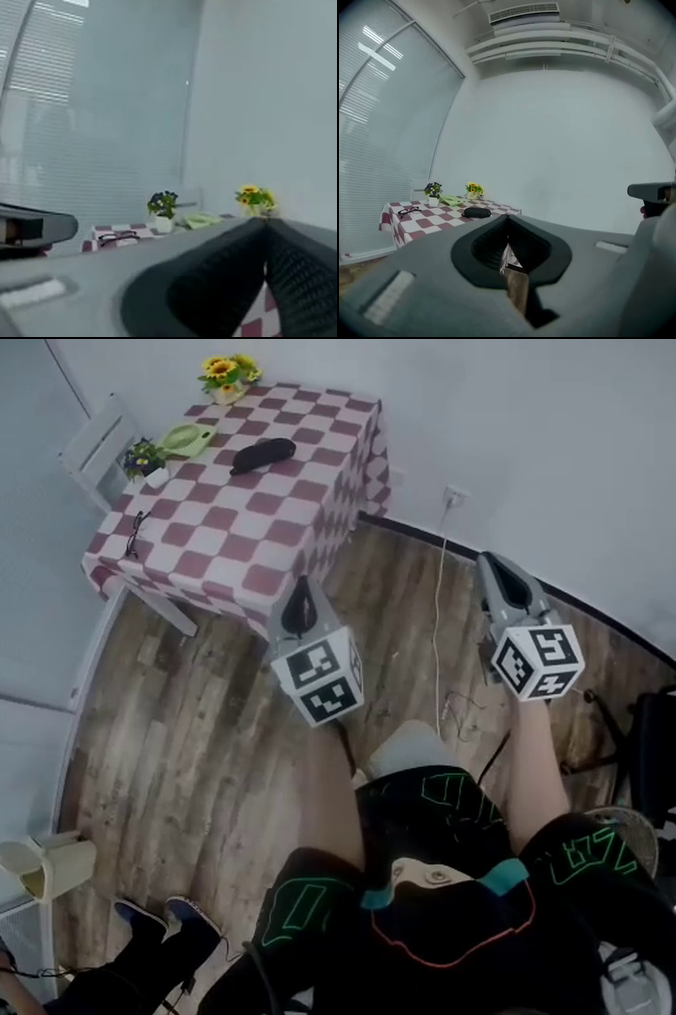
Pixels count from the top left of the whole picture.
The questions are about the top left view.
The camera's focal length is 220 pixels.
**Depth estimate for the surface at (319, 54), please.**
Approximately 28.7 inches.

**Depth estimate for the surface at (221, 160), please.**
Approximately 58.6 inches.

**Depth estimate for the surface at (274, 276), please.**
Approximately 4.0 inches.

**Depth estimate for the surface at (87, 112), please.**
Approximately 50.9 inches.

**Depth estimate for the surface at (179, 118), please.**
Approximately 57.4 inches.

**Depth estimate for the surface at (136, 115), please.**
Approximately 54.0 inches.

